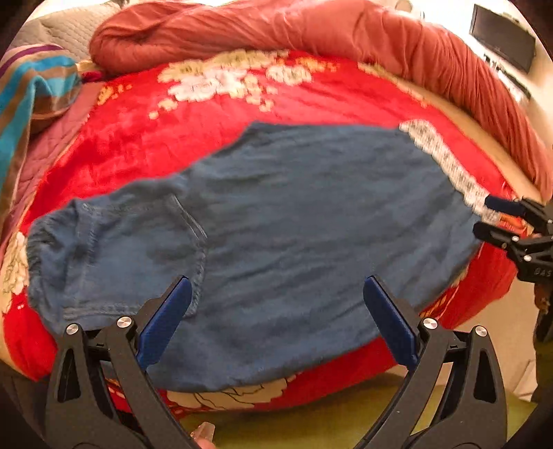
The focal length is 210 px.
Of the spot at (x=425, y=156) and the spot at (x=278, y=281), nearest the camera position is the spot at (x=278, y=281).
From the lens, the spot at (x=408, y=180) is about 19.6 cm away.
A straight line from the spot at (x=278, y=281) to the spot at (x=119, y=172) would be 22.6 cm long.
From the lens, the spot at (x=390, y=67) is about 51.5 cm away.
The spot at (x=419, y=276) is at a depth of 13.5 cm.
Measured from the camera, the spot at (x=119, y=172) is 20.3 cm away.
